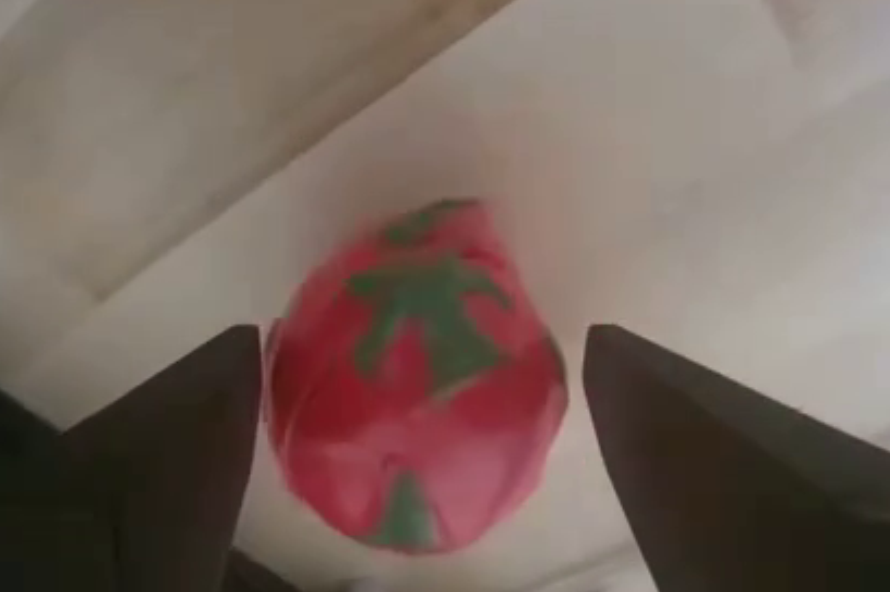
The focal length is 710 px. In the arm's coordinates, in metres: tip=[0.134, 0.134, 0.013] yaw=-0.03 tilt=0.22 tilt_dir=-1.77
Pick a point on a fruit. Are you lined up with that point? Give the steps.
Fruit: pixel (310, 418)
Going straight down, the gripper lands at: (435, 347)
Error right in the picture ≈ -0.017 m
Error up in the picture ≈ 0.004 m
Picture right, in the arm's axes = (cos(yaw), sin(yaw)) = (cos(-0.03), sin(-0.03)) = (1.000, -0.030)
Picture up, in the arm's axes = (-sin(yaw), cos(yaw)) = (0.030, 1.000)
Move = error right × picture right + error up × picture up = -0.017 × (1.000, -0.030) + 0.004 × (0.030, 1.000) = (-0.017, 0.005) m
New position = tip + move = (0.134, 0.134) + (-0.017, 0.005) = (0.117, 0.139) m
Length of the move = √((-0.017)² + 0.005²) = 0.018 m
Lined up (within 0.02 m)? 0.018 < 0.02, so yes
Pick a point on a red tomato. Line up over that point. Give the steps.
Red tomato: pixel (416, 401)
Going straight down, the gripper lands at: (435, 347)
Error right in the picture ≈ -0.004 m
Error up in the picture ≈ 0.009 m, after correcting for the viewing angle (in raw pixels, the point is below the landing spot)
Picture right, in the arm's axes = (cos(yaw), sin(yaw)) = (cos(-0.03), sin(-0.03)) = (1.000, -0.030)
Picture up, in the arm's axes = (-sin(yaw), cos(yaw)) = (0.030, 1.000)
Move = error right × picture right + error up × picture up = -0.004 × (1.000, -0.030) + 0.009 × (0.030, 1.000) = (-0.004, 0.009) m
New position = tip + move = (0.134, 0.134) + (-0.004, 0.009) = (0.130, 0.143) m
Length of the move = √((-0.004)² + 0.009²) = 0.010 m
Already lined up (within 0.02 m)? 0.010 < 0.02, so yes
